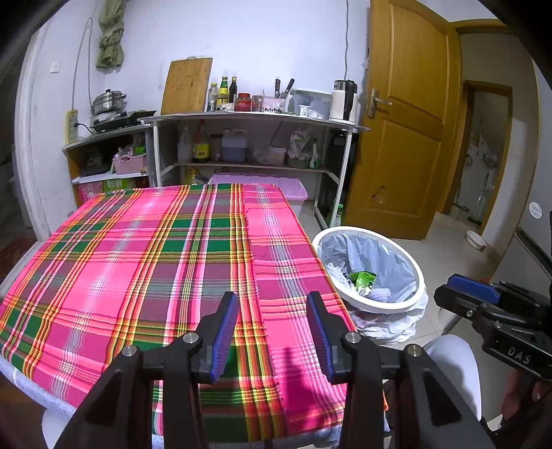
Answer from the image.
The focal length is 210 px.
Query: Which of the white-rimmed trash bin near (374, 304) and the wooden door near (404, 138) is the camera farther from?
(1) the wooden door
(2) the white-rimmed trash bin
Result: 1
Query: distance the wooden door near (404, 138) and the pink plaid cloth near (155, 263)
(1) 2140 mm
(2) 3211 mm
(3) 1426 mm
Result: 3
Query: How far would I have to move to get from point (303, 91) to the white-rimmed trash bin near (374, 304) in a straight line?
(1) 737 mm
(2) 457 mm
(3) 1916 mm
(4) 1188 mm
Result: 4
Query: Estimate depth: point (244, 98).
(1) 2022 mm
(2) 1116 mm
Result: 2
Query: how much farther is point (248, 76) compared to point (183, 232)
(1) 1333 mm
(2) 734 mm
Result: 2
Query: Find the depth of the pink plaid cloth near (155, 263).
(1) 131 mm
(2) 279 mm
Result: 2
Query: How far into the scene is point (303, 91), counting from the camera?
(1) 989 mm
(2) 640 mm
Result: 1
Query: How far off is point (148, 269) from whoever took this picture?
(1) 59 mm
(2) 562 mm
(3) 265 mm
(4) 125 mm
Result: 3
